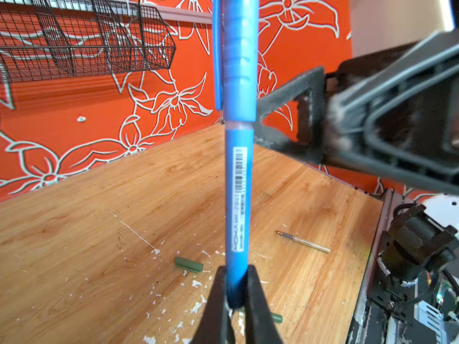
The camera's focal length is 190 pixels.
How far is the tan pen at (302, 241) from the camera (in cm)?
41.3
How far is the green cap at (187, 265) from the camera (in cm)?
38.7
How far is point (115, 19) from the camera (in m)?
0.503
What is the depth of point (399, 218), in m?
0.375
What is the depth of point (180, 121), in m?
0.807
